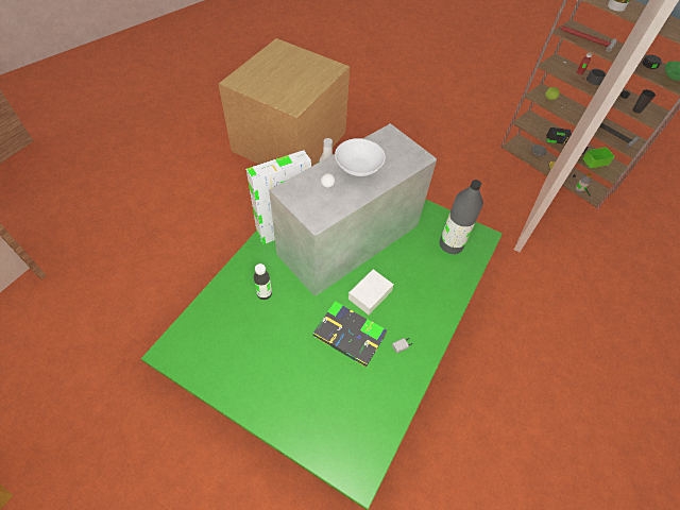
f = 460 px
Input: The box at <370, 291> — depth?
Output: 1.46 m.
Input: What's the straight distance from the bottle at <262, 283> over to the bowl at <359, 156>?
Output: 0.49 m.
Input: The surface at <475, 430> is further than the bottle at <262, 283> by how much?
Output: 0.77 m.
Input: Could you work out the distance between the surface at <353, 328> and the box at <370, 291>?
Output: 0.13 m.
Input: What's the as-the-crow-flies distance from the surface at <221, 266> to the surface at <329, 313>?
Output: 1.36 m.
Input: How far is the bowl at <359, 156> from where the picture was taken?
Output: 1.40 m.
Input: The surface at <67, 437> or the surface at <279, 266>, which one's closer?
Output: The surface at <279, 266>.
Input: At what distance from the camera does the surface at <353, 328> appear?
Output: 1.41 m.
